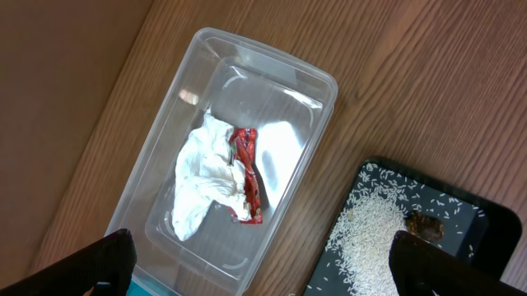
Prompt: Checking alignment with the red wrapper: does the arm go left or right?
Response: Left.

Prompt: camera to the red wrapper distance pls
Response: 0.389 metres.

